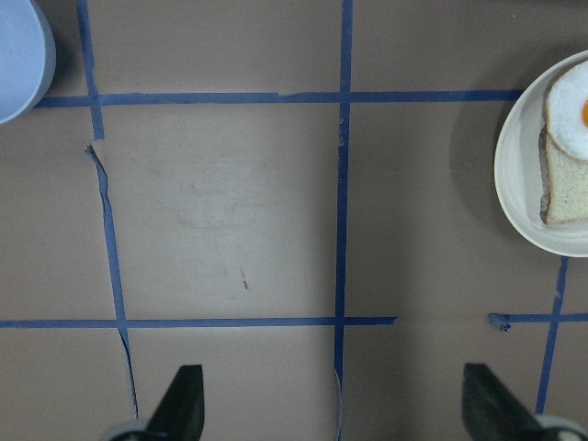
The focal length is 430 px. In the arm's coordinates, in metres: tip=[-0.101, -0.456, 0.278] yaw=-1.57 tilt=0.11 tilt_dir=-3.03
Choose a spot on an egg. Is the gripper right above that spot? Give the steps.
Egg: at (566, 103)
Going straight down, the gripper lands at: (306, 217)
Error right in the image ≈ 0.236 m
Error up in the image ≈ 0.107 m
Image right, in the arm's axes = (cos(yaw), sin(yaw)) = (cos(-1.57), sin(-1.57)) = (0.001, -1.000)
Image up, in the arm's axes = (-sin(yaw), cos(yaw)) = (1.000, 0.001)
Move = error right × image right + error up × image up = 0.236 × (0.001, -1.000) + 0.107 × (1.000, 0.001) = (0.107, -0.236) m
New position = tip + move = (-0.101, -0.456) + (0.107, -0.236) = (0.006, -0.692) m
Distance to move = √(0.107² + (-0.236)²) = 0.259 m
Lined up (within 0.02 m)? 0.259 ≥ 0.02, so no
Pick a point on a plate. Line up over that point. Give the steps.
Plate: at (517, 172)
Going straight down, the gripper lands at: (306, 217)
Error right in the image ≈ 0.208 m
Error up in the image ≈ 0.043 m
Image right, in the arm's axes = (cos(yaw), sin(yaw)) = (cos(-1.57), sin(-1.57)) = (0.001, -1.000)
Image up, in the arm's axes = (-sin(yaw), cos(yaw)) = (1.000, 0.001)
Move = error right × image right + error up × image up = 0.208 × (0.001, -1.000) + 0.043 × (1.000, 0.001) = (0.043, -0.208) m
New position = tip + move = (-0.101, -0.456) + (0.043, -0.208) = (-0.058, -0.664) m
Distance to move = √(0.043² + (-0.208)²) = 0.212 m
Lined up to begin with (within 0.02 m)? 0.212 ≥ 0.02, so no
